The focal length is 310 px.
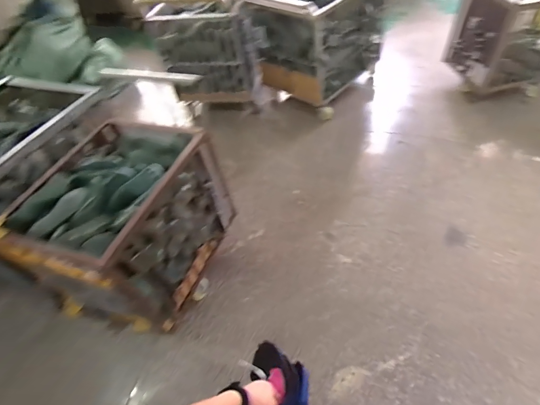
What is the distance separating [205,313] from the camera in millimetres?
1500

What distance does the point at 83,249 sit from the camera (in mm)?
1119

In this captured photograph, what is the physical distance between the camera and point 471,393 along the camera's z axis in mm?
1123

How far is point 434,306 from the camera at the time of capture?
4.418 ft

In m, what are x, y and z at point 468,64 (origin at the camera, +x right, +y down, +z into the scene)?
(1.328, -0.923, 1.984)

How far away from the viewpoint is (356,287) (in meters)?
1.456

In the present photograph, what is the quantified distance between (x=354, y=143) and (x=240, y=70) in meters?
0.935

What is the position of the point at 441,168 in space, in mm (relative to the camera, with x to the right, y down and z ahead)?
(1089, -213, 1895)

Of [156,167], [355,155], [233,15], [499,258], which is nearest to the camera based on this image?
[156,167]

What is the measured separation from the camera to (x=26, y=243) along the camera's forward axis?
1.113 meters

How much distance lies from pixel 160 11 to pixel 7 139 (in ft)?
3.666

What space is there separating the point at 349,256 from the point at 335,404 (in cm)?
64.2

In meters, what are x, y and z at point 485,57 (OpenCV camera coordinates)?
(1.413, -0.949, 1.941)

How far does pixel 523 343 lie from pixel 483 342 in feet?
0.492

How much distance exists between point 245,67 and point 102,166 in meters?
1.310

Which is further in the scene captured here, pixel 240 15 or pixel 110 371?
pixel 240 15

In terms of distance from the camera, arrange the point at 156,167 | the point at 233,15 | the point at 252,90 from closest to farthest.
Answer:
the point at 156,167 < the point at 233,15 < the point at 252,90

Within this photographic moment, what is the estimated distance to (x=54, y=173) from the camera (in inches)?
49.81

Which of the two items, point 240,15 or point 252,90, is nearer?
point 240,15

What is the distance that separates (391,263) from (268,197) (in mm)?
792

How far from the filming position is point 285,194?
6.235 feet

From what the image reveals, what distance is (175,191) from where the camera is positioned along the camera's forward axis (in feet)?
3.831

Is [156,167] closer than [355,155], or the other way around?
[156,167]
